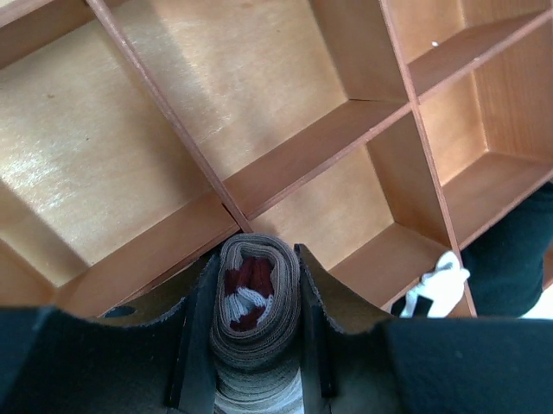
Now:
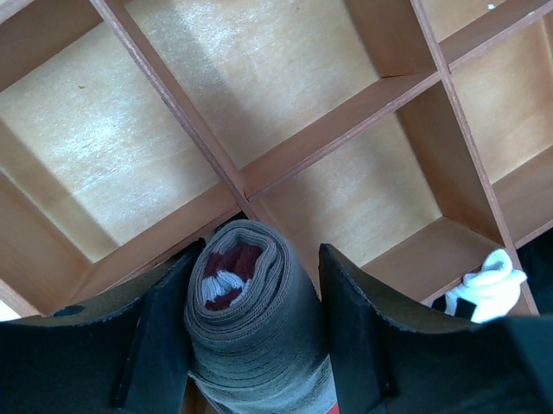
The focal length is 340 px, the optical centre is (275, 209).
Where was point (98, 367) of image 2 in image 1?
on the gripper
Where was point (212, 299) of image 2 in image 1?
moved
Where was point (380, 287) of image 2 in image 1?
on the gripper
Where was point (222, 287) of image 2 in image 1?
moved
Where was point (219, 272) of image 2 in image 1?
moved
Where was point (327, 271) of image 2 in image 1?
on the gripper
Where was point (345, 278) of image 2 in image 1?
on the gripper
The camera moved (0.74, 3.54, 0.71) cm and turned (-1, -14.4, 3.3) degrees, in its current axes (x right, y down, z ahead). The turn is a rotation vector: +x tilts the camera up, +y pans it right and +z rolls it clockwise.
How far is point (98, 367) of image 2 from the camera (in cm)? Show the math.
Match in image 1: it moves with the camera, so can't triangulate
Depth by eye: about 6.3 cm
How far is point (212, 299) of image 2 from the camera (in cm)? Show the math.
Match in image 1: it moved, so can't triangulate
Depth by eye: about 10.6 cm
